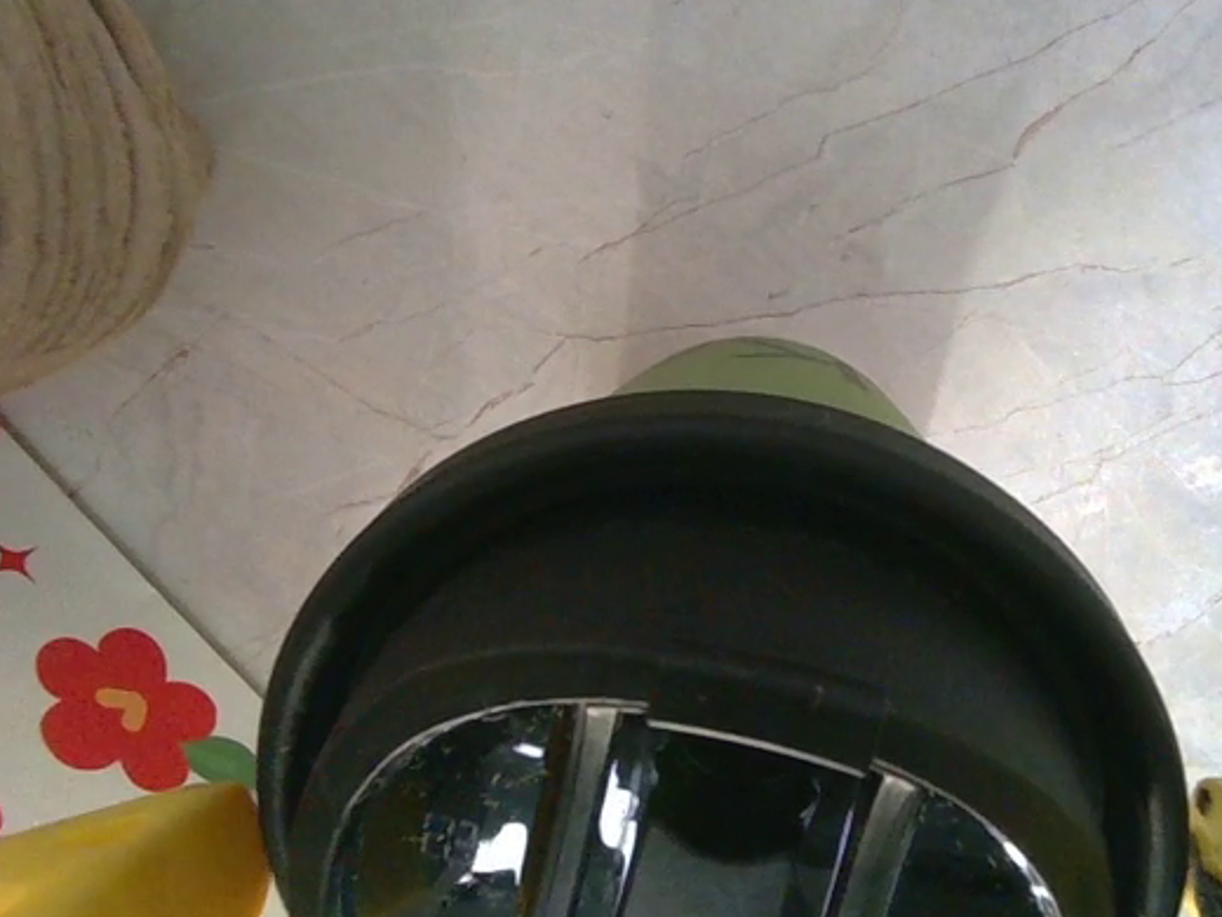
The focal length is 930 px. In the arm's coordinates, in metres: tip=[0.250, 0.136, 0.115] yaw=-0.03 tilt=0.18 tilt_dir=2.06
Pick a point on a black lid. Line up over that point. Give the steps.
Black lid: pixel (717, 619)
Where the gripper would land: (720, 829)
Gap right in the image ≈ 0.002 m
Gap up in the image ≈ 0.032 m
Image right, in the arm's axes = (cos(yaw), sin(yaw)) = (cos(-0.03), sin(-0.03)) = (1.000, -0.030)
Image up, in the arm's axes = (-sin(yaw), cos(yaw)) = (0.030, 1.000)
Move = gap right × image right + gap up × image up = 0.002 × (1.000, -0.030) + 0.032 × (0.030, 1.000) = (0.003, 0.032) m
New position = tip + move = (0.250, 0.136) + (0.003, 0.032) = (0.253, 0.168) m
Length of the move = √(0.003² + 0.032²) = 0.032 m
Lined up before the move (within 0.02 m)? 0.032 ≥ 0.02, so no
